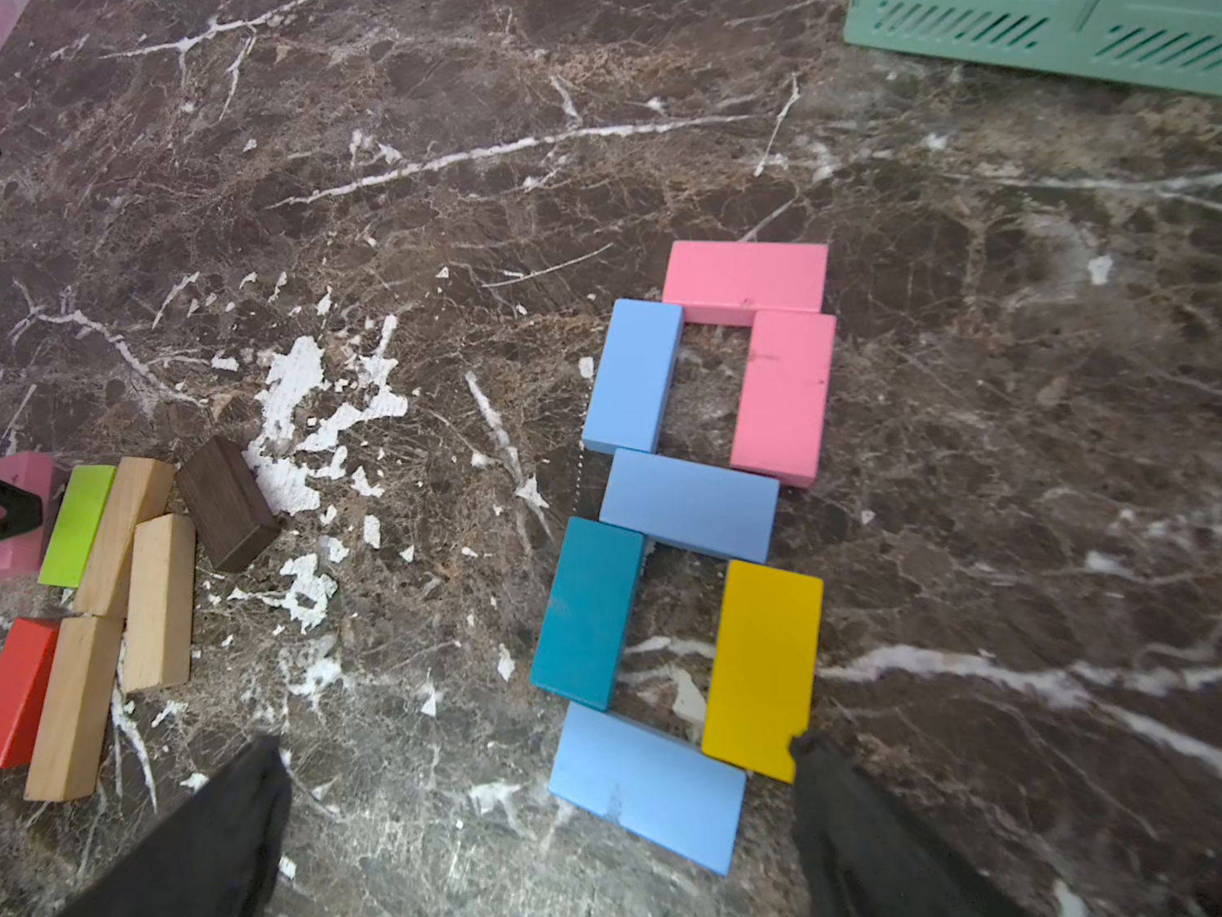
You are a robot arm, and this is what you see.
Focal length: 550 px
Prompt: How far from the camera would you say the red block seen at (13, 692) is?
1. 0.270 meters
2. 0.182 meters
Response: 1. 0.270 meters

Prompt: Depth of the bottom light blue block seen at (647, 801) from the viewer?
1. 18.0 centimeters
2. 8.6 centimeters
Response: 1. 18.0 centimeters

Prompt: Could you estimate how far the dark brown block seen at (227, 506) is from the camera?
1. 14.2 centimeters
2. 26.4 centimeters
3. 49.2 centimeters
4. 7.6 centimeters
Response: 2. 26.4 centimeters

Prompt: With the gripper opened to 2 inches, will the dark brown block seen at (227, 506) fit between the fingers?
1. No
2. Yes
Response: 2. Yes

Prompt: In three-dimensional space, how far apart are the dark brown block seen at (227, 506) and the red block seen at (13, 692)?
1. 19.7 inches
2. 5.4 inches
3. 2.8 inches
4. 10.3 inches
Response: 2. 5.4 inches

